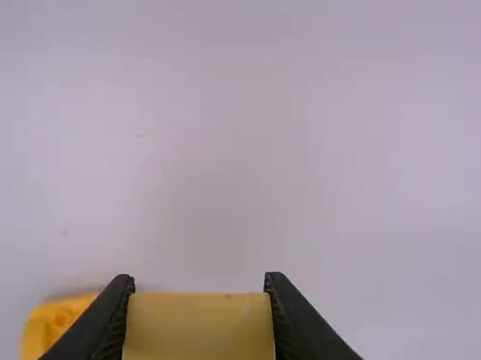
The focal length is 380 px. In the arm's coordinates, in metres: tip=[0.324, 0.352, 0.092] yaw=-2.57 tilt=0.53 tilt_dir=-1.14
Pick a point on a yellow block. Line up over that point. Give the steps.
Yellow block: pixel (200, 346)
Where the gripper would land: (204, 295)
Error right in the image ≈ -0.003 m
Error up in the image ≈ -0.004 m
Image right, in the arm's axes = (cos(yaw), sin(yaw)) = (cos(-2.57), sin(-2.57)) = (-0.841, -0.541)
Image up, in the arm's axes = (-sin(yaw), cos(yaw)) = (0.541, -0.841)
Move = error right × image right + error up × image up = -0.003 × (-0.841, -0.541) + (-0.004) × (0.541, -0.841) = (0.000, 0.005) m
Goal = tip + move = (0.324, 0.352) + (0.000, 0.005) = (0.324, 0.357) m
Length of the move = √(0.000² + 0.005²) = 0.005 m
Already lined up (within 0.02 m)? 0.005 < 0.02, so yes
